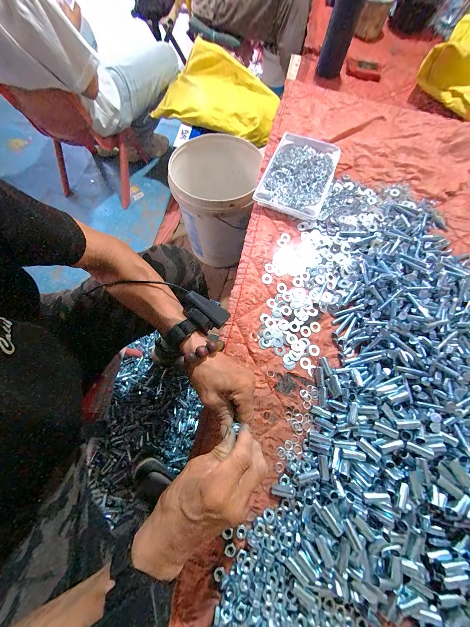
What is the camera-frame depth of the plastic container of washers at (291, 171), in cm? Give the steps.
Edges: (311, 138), (283, 213)
Physical size parallel to the image plane ≈ 19.6 cm
Size in pixels = √((311 - 283)² + (213 - 138)²) = 80 px
Focal length ≈ 230 px
Distance = focal length × physical size / size in pixels = 230 × 19.6 / 80 = 56.4 cm
